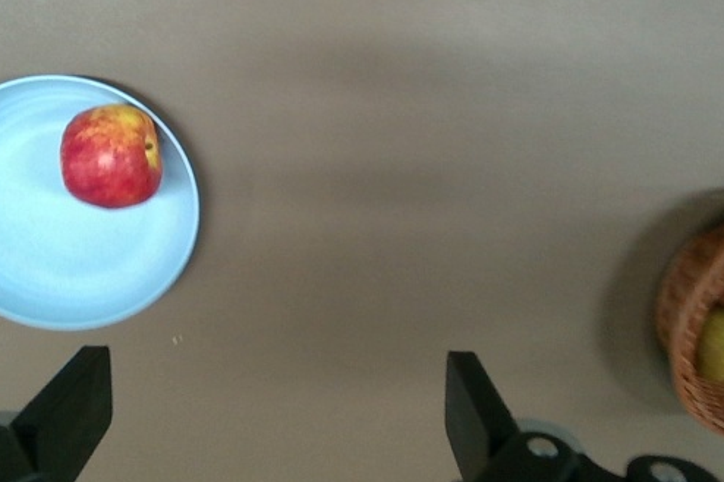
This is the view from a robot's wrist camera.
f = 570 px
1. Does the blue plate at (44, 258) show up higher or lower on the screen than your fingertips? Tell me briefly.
In the image, the blue plate at (44, 258) appears higher than the fingertips.
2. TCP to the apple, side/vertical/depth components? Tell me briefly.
12.3 centimeters left, 5.3 centimeters up and 20.8 centimeters forward, gripper frame.
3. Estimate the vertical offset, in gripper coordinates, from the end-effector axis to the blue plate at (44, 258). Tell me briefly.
Move the gripper 3.4 centimeters down.
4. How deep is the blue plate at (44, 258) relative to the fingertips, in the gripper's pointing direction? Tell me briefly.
28.2 centimeters more.
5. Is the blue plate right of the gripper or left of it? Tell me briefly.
Going by the photo, left.
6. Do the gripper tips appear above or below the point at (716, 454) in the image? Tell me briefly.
The gripper tips appear above the point at (716, 454) in the image.
